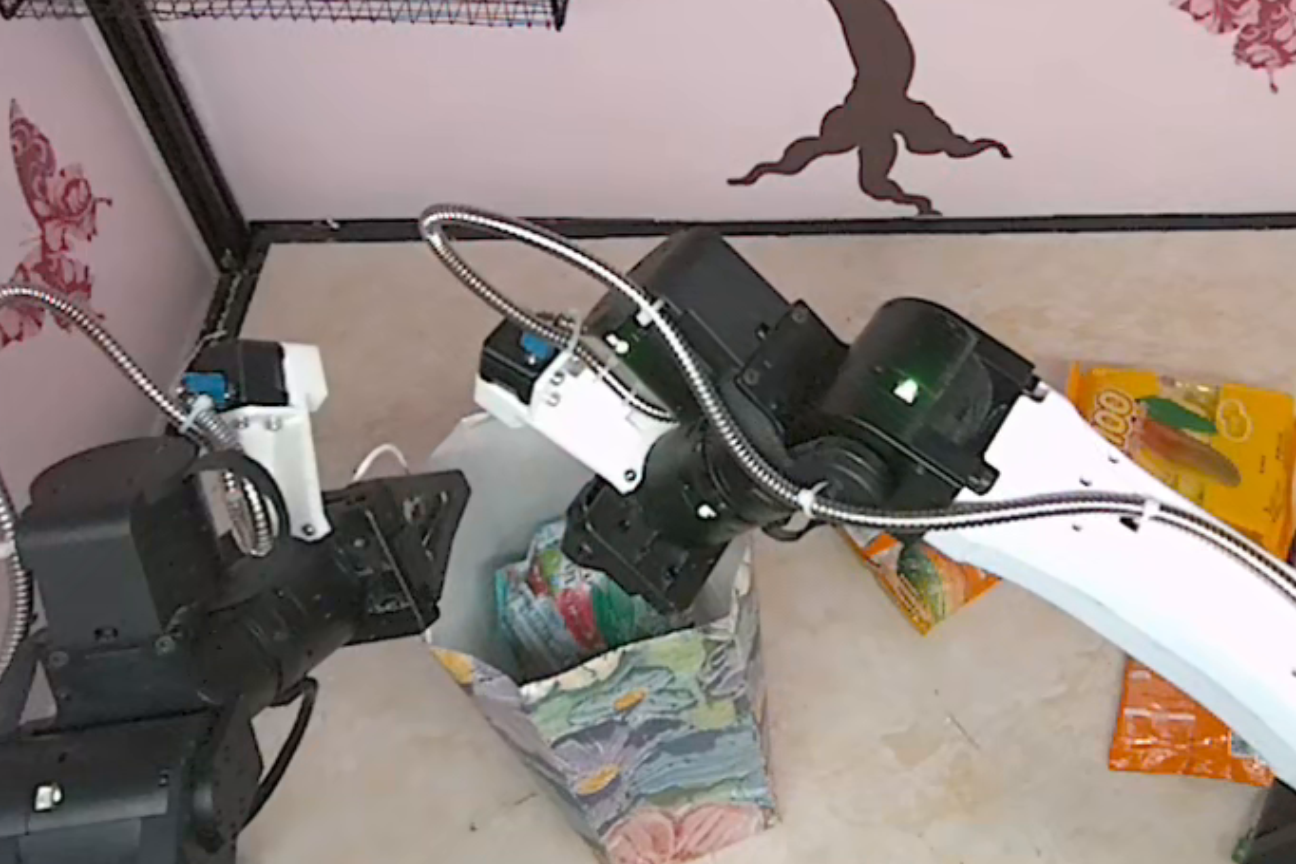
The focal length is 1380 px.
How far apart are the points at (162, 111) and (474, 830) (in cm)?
63.1
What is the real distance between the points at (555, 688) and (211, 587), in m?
0.195
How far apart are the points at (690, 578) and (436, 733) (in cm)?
39.1
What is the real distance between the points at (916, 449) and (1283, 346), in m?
0.757
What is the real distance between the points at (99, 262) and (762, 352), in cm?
74.4
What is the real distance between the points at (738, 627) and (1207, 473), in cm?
42.8
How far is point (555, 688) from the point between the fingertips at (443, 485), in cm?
12.0
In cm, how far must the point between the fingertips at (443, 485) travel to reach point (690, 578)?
15.7
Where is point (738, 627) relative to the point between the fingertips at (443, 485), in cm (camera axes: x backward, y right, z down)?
-0.8, 15.1, 7.5
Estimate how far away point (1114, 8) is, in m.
1.124
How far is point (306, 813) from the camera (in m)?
0.908
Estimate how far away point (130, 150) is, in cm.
111.4
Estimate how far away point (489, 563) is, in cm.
83.3
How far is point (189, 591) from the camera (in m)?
0.516
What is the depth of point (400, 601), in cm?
60.5
